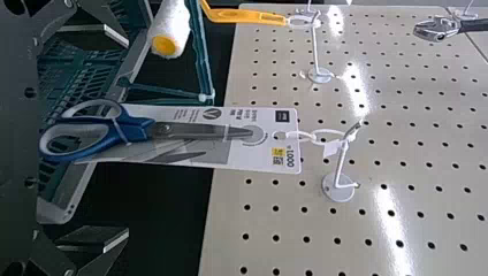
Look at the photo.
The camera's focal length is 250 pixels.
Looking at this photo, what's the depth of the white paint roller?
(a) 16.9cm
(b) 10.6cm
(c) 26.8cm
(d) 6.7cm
(c) 26.8cm
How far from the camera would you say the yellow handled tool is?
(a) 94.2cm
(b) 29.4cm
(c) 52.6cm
(b) 29.4cm
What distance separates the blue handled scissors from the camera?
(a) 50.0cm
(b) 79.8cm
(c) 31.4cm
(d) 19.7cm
(d) 19.7cm
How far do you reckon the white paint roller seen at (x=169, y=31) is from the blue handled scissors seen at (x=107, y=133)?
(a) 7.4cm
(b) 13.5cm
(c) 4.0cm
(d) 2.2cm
(b) 13.5cm
